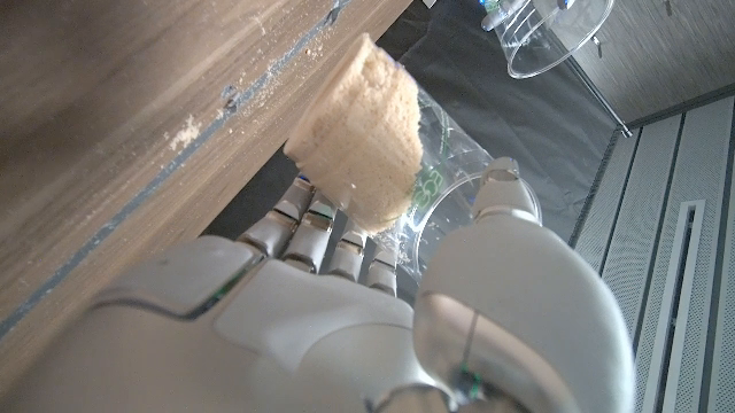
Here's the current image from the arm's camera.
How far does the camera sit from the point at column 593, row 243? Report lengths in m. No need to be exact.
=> Roughly 1.56 m.
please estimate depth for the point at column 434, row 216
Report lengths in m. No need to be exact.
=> Approximately 0.11 m.
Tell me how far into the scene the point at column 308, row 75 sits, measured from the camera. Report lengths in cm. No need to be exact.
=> I'd say 39 cm.
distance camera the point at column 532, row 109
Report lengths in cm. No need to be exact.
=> Looks like 84 cm.
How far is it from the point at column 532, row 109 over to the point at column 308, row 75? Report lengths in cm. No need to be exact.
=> The distance is about 78 cm.
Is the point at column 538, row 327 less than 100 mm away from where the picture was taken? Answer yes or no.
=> Yes
